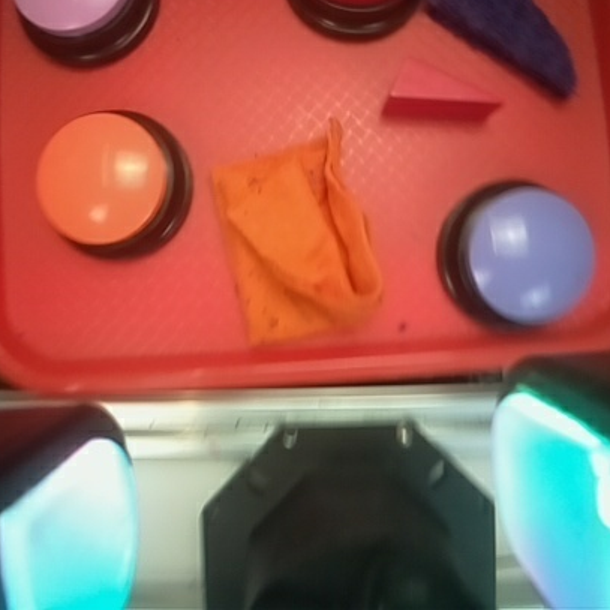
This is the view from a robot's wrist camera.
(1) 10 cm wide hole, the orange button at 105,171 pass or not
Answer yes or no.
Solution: yes
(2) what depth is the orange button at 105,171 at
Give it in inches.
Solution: 10.2 in
